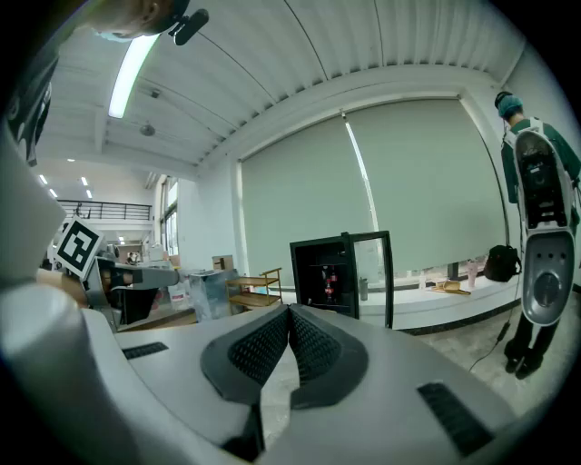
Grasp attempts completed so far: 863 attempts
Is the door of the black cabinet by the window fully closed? No, it's open
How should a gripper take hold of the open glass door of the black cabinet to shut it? By its frame, swinging it gently
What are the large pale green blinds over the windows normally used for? Blocking out sunlight
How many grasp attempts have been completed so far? 863 attempts
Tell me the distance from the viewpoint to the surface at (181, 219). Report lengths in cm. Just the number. 297
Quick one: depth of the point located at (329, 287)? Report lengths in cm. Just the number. 91
